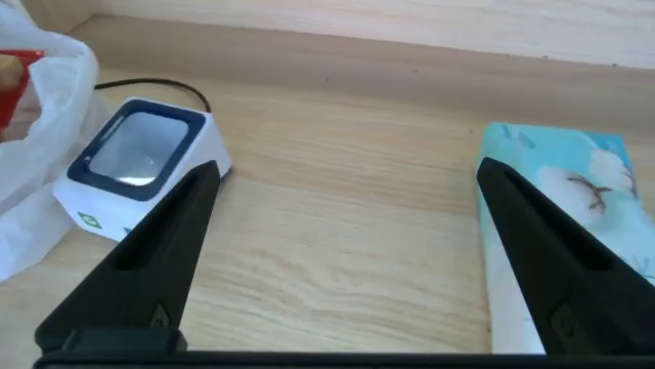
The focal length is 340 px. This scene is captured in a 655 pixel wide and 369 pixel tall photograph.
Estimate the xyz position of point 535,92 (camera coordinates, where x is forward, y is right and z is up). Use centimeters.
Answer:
(40.6, 25.7, 11.3)

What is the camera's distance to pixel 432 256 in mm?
276

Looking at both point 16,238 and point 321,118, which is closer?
point 16,238

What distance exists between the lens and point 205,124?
0.268 meters

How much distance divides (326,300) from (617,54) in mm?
450

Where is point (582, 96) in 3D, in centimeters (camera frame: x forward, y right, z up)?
(40.1, 31.2, 10.7)

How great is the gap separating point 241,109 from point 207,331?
9.94 inches

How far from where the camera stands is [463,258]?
0.276m

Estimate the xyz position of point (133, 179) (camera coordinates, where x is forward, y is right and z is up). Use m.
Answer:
(0.239, -0.140, 0.003)

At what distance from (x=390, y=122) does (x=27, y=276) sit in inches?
14.13

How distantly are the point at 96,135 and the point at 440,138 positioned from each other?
0.327m

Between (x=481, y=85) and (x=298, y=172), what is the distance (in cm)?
27.0

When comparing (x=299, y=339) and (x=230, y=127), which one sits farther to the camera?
(x=230, y=127)

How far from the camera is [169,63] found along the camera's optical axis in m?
0.459

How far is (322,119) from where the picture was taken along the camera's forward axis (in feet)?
1.256

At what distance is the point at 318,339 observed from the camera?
0.229m

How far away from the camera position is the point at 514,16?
39.0cm

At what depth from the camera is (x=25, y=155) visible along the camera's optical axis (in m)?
0.229

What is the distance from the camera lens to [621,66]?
1.341 ft

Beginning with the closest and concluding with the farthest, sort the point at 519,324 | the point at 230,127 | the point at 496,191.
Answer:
the point at 496,191 < the point at 519,324 < the point at 230,127

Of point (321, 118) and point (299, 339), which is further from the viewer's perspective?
point (321, 118)

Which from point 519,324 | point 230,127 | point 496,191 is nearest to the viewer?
point 496,191

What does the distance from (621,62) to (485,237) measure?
320 mm
